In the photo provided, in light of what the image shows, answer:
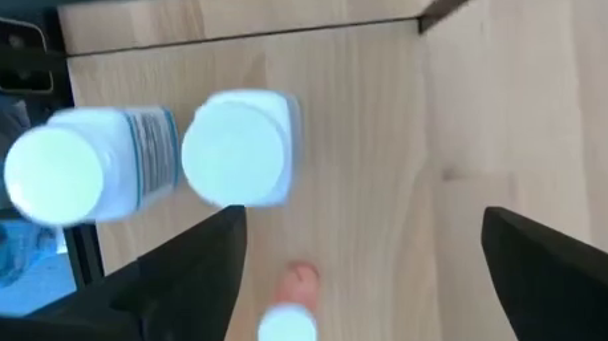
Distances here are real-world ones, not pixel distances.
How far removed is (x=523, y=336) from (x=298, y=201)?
0.556 feet

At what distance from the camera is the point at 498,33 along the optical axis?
0.873ft

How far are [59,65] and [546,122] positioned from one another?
29.7 cm

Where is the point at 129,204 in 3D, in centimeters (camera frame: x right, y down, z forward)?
(-7.7, 1.5, 19.6)

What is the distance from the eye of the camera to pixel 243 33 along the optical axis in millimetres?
281

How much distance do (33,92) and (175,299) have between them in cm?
25.2

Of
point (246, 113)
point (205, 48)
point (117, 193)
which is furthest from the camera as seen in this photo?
point (205, 48)

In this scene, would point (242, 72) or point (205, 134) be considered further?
point (242, 72)

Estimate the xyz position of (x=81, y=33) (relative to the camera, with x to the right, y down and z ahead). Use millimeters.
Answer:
(-148, -92, 291)

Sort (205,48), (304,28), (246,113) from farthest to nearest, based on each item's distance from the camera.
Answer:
(304,28) > (205,48) > (246,113)

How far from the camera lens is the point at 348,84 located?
236 mm

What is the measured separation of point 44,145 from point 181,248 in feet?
0.378

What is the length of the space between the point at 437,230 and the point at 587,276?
0.229 m

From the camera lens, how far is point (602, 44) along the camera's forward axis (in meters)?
0.262

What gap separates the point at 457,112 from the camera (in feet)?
0.909

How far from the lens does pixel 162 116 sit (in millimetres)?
232

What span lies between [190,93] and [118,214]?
0.081 meters

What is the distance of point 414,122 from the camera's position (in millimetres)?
238

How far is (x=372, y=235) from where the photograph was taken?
250 mm

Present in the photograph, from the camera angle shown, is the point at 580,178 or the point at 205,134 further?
the point at 580,178

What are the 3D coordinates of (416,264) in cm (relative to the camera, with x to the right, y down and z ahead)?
(6.6, 5.5, 25.1)

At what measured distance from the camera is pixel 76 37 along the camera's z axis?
29.2 centimetres

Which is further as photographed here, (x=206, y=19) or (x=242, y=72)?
(x=206, y=19)
